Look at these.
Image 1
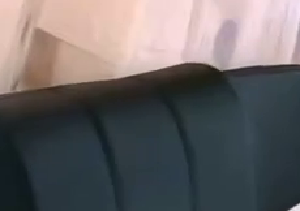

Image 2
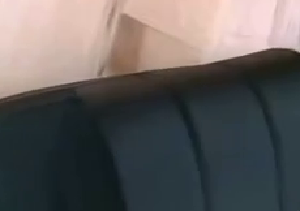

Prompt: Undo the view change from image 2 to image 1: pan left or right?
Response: Left.

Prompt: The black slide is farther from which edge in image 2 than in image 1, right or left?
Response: Left.

